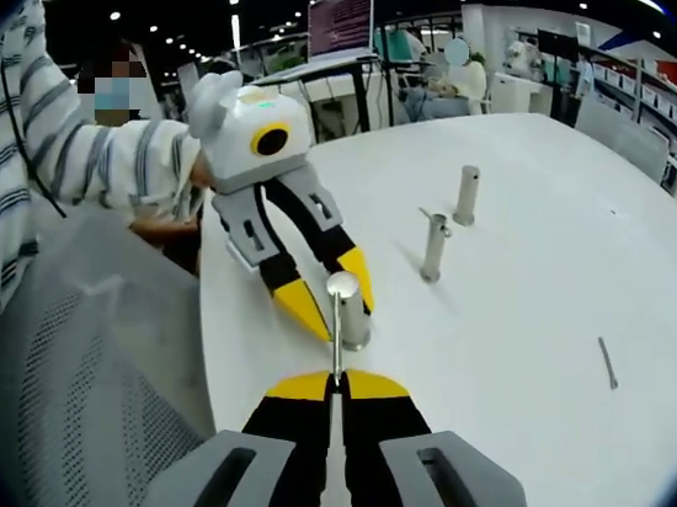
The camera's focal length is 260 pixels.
Input: Say whether the surface at x=454, y=185 is located less than 50 cm from the camera that shot this.
[1] Yes [2] No
Output: 1
Input: What's the z-distance of the surface at x=360, y=291 from the camera?
[1] 7 cm [2] 15 cm
Output: 2
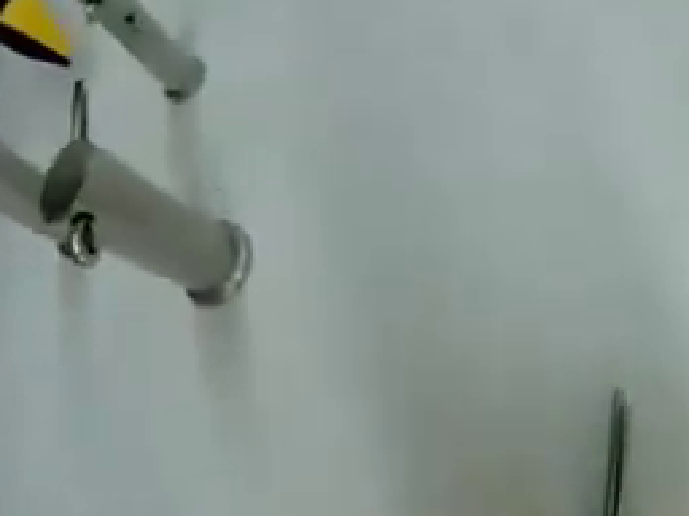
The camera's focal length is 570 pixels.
Input: Say whether the loose cotter pin @ x=617, y=468 is located less than 22 cm from the camera that shot this.
[1] No [2] Yes
Output: 2
Input: What's the z-distance of the surface at x=327, y=81 from the camera?
[1] 29 cm [2] 11 cm [3] 47 cm [4] 18 cm
Output: 4
